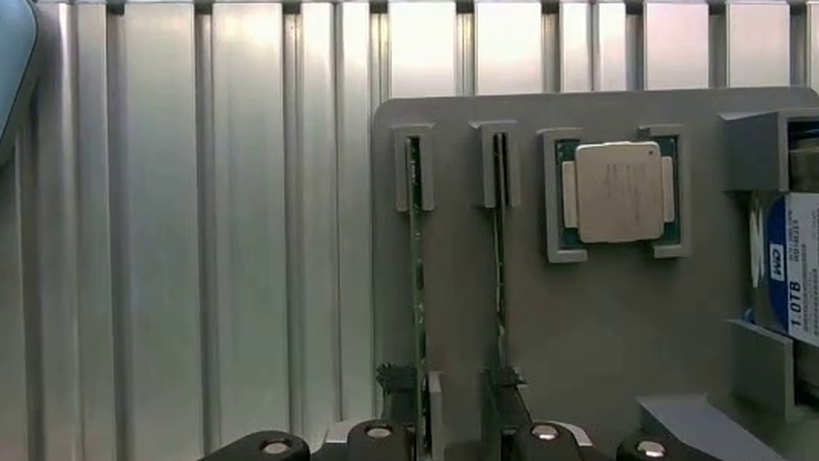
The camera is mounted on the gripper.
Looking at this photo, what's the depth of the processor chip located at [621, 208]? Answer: The picture puts the processor chip located at [621, 208] at a depth of 26.1cm.
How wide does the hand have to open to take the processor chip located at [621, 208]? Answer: The span of the processor chip located at [621, 208] from edge to edge is 3.8cm.
